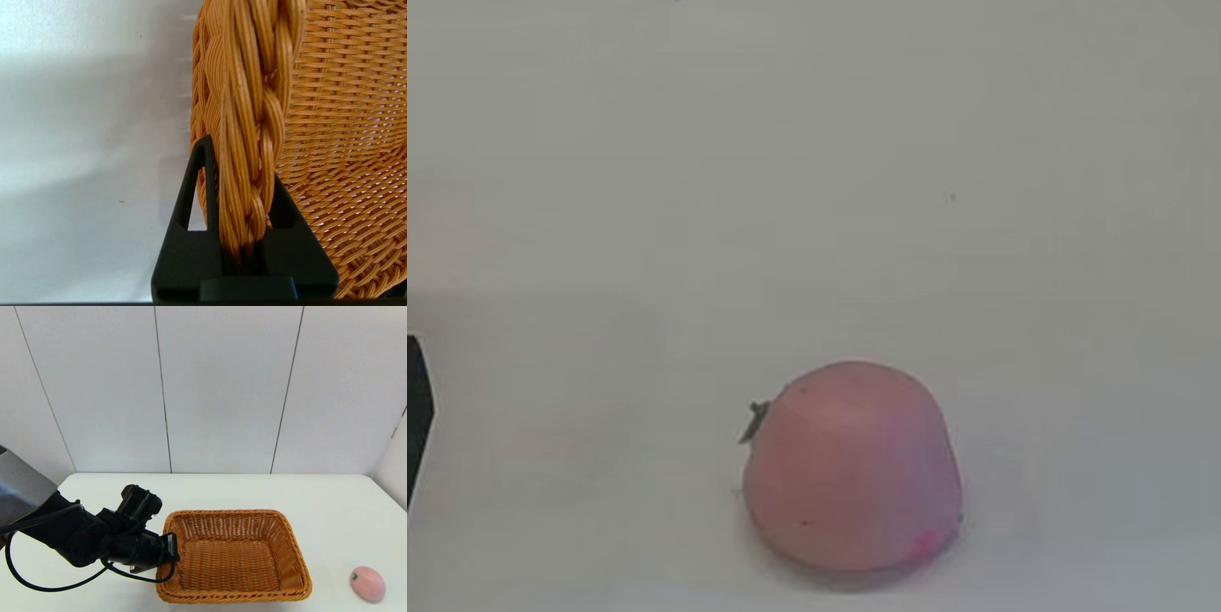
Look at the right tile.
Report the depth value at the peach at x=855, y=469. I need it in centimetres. 29.7
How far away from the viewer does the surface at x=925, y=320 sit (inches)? 16.2
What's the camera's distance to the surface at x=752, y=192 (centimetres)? 47.9
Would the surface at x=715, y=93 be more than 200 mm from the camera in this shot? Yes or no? yes
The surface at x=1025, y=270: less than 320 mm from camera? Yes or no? no
